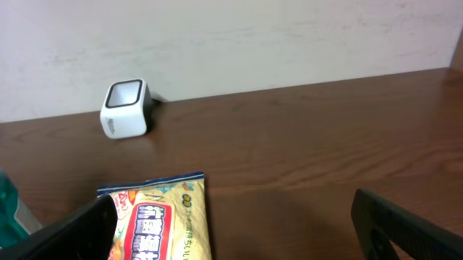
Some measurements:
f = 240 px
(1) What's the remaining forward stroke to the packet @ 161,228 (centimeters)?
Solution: Approx. 9.9 centimeters.
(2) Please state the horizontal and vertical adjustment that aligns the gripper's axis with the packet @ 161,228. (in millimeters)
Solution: 68 millimeters left and 117 millimeters down.
